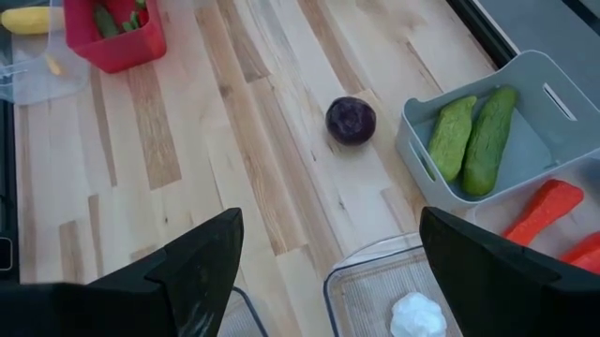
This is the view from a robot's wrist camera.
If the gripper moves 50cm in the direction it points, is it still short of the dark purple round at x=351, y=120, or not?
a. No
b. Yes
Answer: a
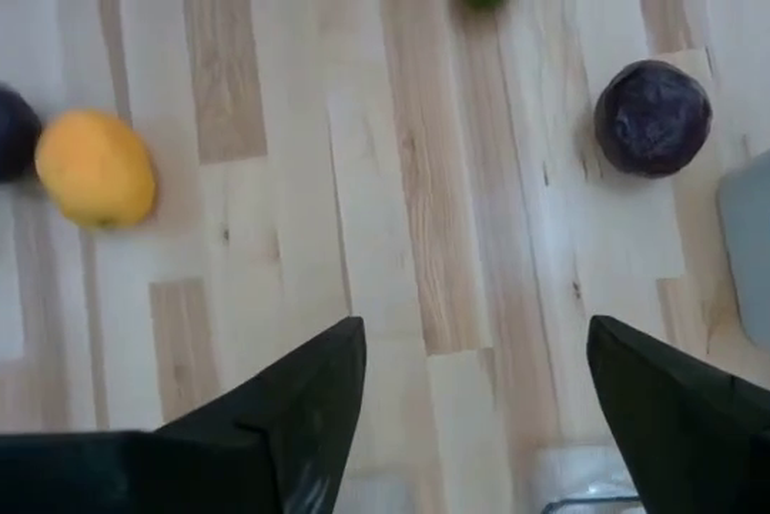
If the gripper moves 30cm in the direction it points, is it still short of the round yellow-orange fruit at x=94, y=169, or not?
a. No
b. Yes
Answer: a
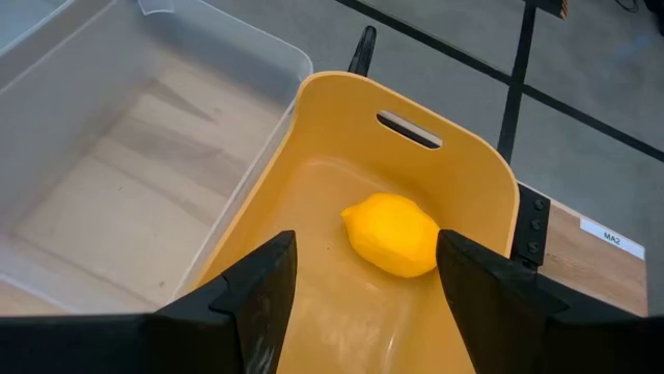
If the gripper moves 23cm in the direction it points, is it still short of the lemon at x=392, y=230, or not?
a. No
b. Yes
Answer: a
